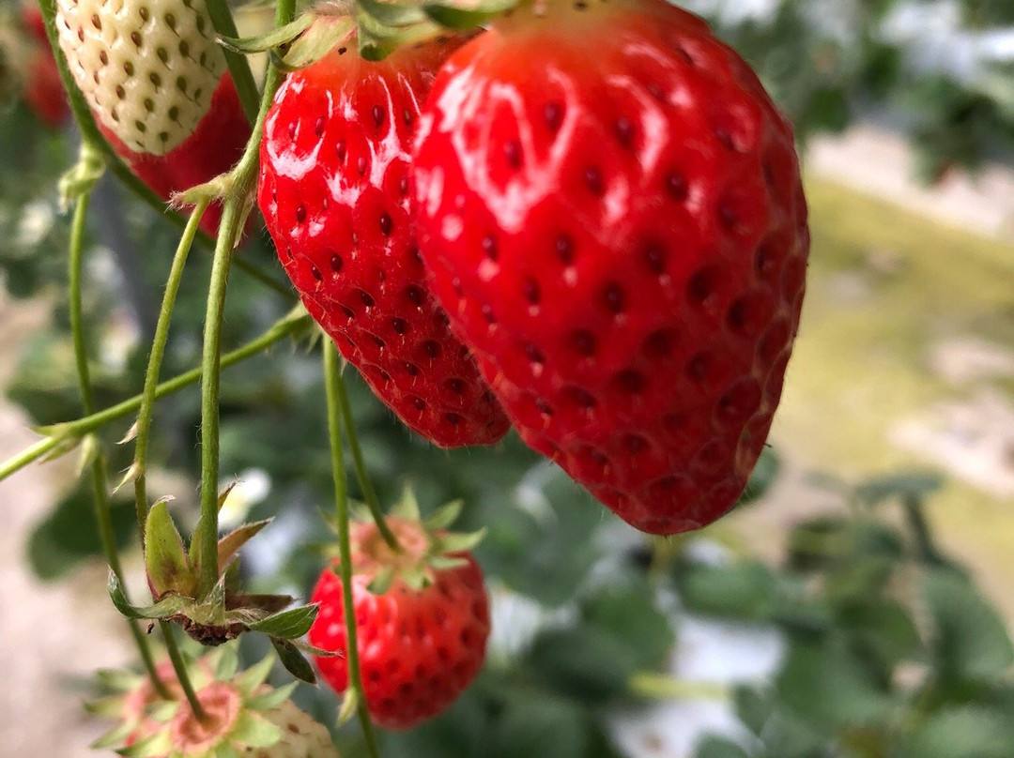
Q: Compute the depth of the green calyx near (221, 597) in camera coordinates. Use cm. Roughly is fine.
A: 15
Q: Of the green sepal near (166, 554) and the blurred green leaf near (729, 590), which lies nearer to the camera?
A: green sepal
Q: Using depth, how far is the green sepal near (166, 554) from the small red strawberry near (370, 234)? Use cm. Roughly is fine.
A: 4
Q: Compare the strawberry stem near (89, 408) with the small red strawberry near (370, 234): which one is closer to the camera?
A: small red strawberry
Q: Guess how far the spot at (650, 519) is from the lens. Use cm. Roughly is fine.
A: 14
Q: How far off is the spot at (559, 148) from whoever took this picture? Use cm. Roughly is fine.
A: 13
